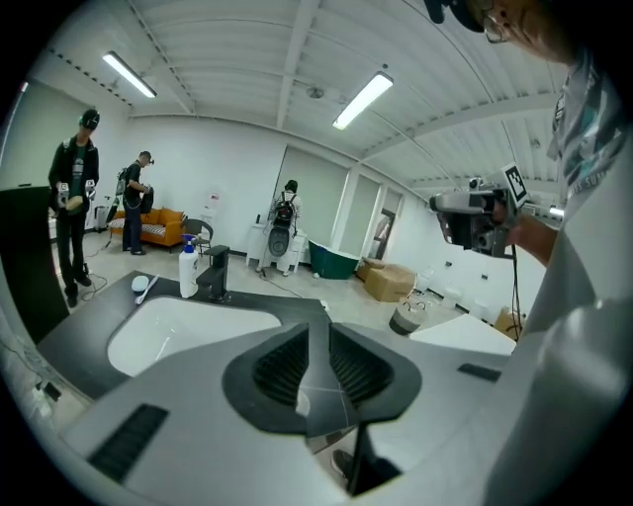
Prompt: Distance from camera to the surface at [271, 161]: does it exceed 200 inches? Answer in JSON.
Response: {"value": false}

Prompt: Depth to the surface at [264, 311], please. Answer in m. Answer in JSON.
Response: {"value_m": 0.471}

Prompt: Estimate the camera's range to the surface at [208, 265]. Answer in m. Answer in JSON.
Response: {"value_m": 2.060}

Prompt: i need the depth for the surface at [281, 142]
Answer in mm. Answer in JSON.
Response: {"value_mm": 2561}

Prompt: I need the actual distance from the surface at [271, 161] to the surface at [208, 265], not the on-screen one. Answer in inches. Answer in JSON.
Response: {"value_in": 87.9}

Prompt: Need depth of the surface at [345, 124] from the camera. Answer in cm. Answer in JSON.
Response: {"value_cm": 163.1}

